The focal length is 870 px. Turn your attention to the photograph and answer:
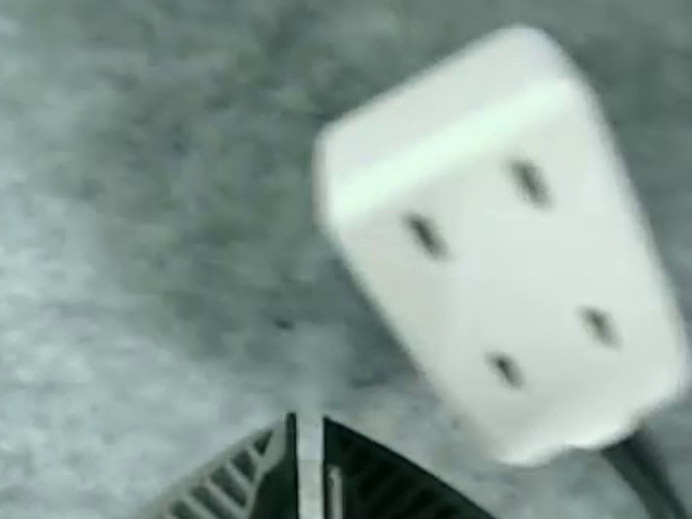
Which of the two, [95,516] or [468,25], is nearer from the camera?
[468,25]

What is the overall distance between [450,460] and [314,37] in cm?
6.6

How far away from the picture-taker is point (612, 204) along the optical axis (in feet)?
0.312

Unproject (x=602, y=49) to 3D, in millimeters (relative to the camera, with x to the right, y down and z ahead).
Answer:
(32, -26, 109)

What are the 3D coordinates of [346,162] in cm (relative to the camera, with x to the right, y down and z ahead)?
(0.0, -1.1, 9.7)

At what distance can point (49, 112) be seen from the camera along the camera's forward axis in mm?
112

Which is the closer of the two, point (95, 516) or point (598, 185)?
point (598, 185)

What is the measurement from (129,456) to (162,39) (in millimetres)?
62

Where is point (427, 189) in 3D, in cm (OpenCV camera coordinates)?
(0.9, -0.8, 9.4)

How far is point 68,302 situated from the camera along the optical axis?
0.400ft

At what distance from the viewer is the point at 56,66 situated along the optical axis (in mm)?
110

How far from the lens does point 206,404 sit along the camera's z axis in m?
0.128

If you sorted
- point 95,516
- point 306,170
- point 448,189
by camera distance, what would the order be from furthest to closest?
point 95,516 → point 306,170 → point 448,189

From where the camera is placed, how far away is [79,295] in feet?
0.399

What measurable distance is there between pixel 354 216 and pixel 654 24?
0.155 ft

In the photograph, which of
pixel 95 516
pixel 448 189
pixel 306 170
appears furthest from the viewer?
pixel 95 516

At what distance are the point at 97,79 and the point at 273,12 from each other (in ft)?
0.077

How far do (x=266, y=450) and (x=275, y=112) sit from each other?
0.043 metres

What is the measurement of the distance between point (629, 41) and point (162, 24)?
5.8 centimetres

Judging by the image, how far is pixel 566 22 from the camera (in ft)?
0.355

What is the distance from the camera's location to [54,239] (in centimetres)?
11.8

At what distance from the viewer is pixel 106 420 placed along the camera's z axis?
129mm

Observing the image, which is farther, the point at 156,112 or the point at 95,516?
the point at 95,516
